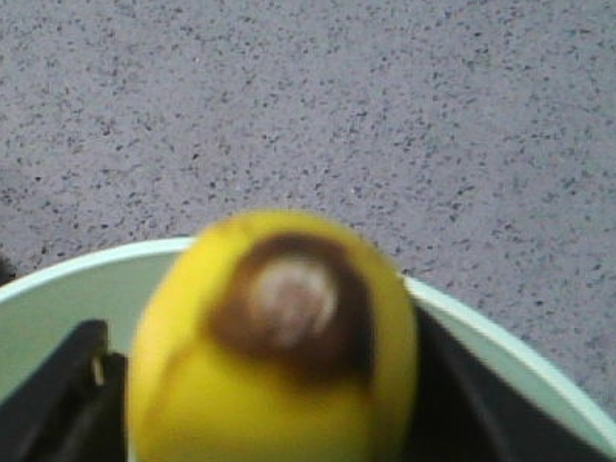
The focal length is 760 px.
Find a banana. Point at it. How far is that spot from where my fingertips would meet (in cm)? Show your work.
Where the fingertips would meet: pixel (256, 370), depth ≈ 11.7 cm
Banana: pixel (270, 395), depth ≈ 8.5 cm
Ahead = object depth - fingertip depth = 8.5 - 11.7 = -3.2 cm
Right of the fingertips ≈ 0.1 cm
Down from the fingertips ≈ -0.6 cm
Straight-line distance = sqrt(ahead^2 + right^2 + down^2) = sqrt((-3.2)^2 + 0.1^2 + (-0.6)^2) = 3.3 cm
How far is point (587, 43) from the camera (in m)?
0.325
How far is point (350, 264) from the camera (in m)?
0.093
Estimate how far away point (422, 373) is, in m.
0.097
